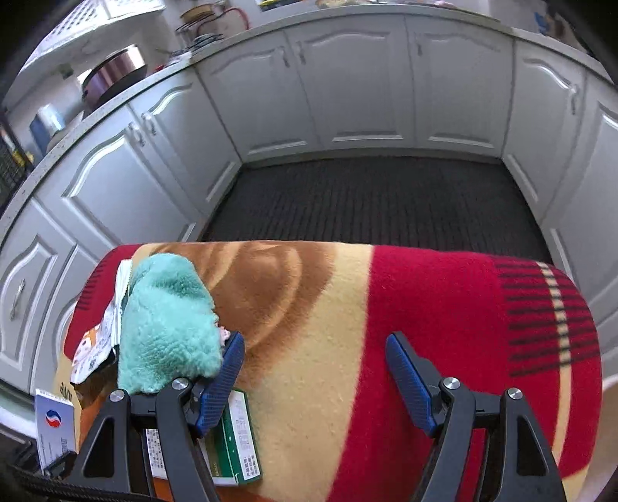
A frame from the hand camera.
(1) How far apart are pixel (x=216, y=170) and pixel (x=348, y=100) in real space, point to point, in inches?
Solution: approximately 27.0 inches
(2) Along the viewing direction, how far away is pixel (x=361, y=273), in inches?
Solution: approximately 5.5 inches
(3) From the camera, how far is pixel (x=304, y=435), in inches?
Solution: approximately 3.9 inches
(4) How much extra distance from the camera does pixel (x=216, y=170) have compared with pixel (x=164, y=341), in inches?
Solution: approximately 36.4 inches
